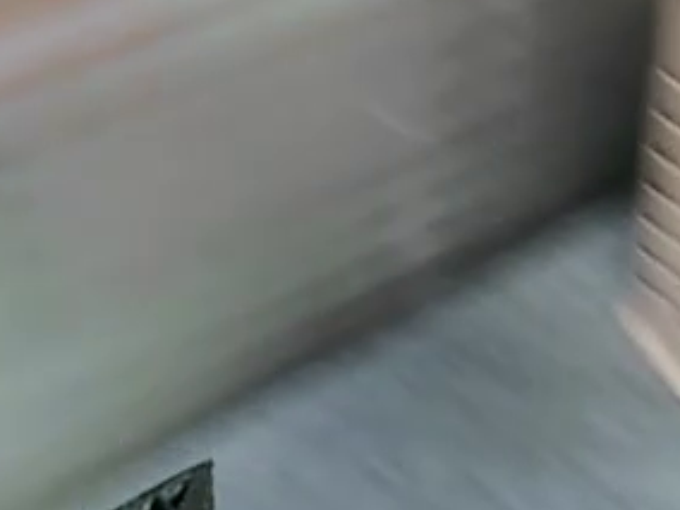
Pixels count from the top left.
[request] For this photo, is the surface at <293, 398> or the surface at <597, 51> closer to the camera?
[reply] The surface at <293, 398>
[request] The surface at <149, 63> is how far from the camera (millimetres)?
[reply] 335 mm
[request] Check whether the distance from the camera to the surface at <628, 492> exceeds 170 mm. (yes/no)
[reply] Yes
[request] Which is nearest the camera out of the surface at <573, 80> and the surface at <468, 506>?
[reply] The surface at <468, 506>
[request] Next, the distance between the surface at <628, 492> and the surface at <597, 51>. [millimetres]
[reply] 178 mm
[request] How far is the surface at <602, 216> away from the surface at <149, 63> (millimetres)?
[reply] 186 mm
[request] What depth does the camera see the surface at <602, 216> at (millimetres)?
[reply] 424 mm
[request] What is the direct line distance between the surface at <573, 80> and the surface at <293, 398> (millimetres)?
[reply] 174 mm
